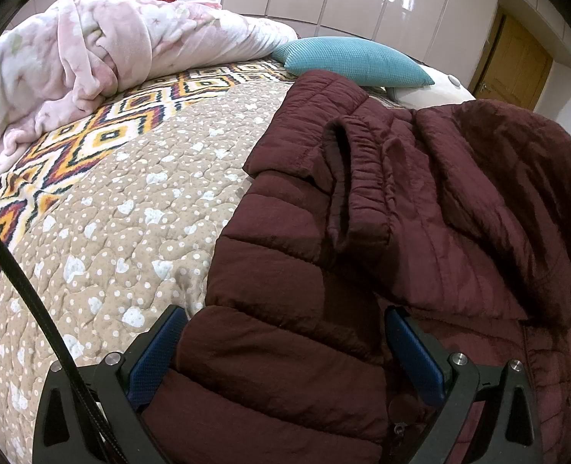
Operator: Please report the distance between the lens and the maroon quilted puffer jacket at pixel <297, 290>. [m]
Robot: Looks like 0.095 m.
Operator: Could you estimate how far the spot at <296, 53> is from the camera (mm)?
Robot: Maybe 456 mm.
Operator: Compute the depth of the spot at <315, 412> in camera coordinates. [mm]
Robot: Maybe 65 mm.
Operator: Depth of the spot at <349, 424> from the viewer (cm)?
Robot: I'd estimate 6.4 cm.
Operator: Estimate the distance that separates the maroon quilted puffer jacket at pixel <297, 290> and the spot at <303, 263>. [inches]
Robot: 0.6 in or so.
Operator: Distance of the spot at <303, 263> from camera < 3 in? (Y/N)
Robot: N.
